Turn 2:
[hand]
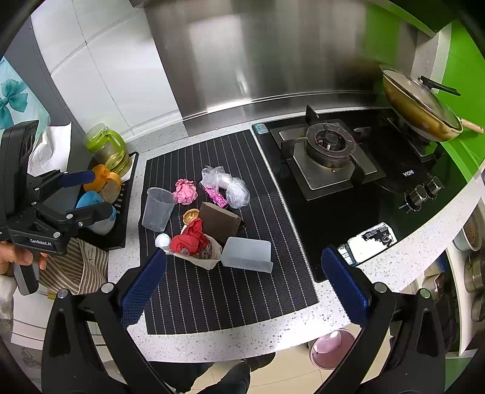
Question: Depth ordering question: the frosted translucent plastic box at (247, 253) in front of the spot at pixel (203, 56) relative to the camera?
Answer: Yep.

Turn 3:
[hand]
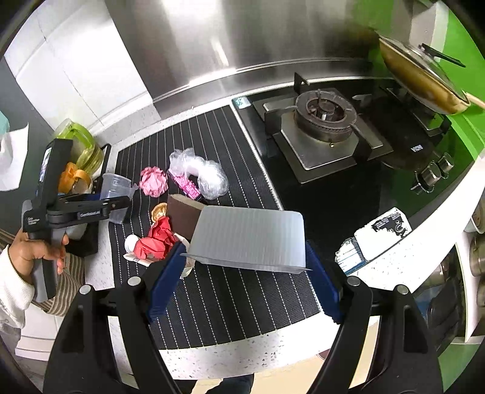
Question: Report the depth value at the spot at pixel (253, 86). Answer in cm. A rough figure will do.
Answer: 41 cm.

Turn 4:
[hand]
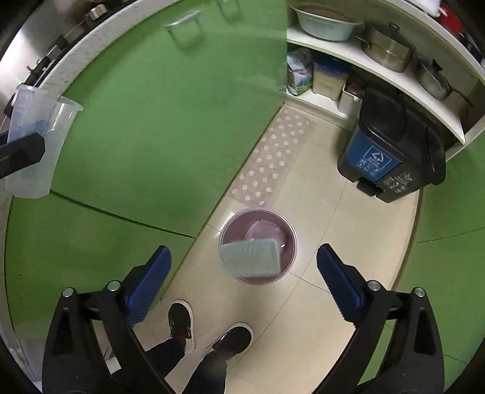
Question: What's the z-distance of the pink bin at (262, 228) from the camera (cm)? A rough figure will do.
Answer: 67 cm.

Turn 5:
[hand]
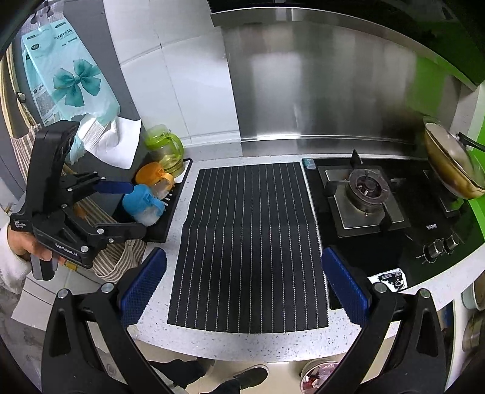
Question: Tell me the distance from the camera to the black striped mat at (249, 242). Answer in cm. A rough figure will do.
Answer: 38 cm.

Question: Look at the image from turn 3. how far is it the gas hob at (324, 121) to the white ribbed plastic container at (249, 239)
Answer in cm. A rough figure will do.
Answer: 26 cm.

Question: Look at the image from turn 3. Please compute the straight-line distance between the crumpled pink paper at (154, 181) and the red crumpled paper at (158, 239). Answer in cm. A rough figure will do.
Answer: 11 cm.

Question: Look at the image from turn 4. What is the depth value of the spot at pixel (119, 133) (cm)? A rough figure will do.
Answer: 24 cm.

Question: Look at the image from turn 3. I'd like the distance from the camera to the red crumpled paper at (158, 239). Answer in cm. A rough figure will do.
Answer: 21 cm.

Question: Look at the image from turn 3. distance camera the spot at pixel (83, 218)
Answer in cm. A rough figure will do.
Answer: 16 cm.

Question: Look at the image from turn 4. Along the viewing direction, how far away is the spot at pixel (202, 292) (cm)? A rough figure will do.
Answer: 72 cm.

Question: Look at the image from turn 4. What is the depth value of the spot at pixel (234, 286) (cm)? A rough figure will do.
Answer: 71 cm.

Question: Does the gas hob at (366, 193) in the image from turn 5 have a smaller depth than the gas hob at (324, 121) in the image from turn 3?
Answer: Nope.

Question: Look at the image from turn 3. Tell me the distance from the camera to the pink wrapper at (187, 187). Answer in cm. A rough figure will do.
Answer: 27 cm.

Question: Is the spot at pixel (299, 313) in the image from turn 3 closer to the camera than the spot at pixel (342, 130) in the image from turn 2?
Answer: Yep.

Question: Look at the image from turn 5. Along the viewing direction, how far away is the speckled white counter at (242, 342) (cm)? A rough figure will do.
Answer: 25 cm.

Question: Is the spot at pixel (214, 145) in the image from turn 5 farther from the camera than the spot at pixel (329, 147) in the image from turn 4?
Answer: Nope.

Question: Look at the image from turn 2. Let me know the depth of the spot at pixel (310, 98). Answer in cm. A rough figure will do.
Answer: 47 cm.

